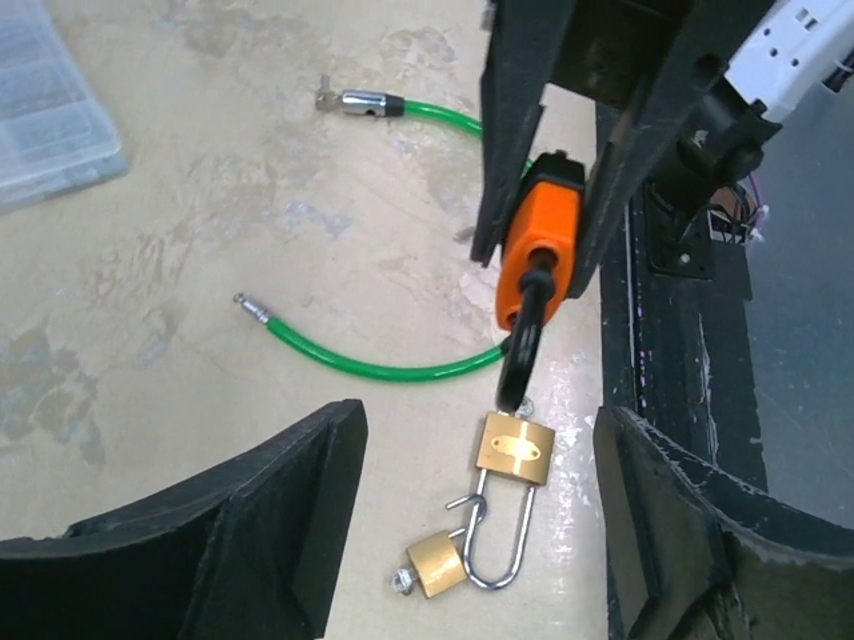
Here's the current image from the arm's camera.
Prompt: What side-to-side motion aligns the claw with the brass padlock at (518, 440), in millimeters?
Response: Right: 15 mm

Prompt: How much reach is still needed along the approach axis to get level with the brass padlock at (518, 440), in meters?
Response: 0.149 m

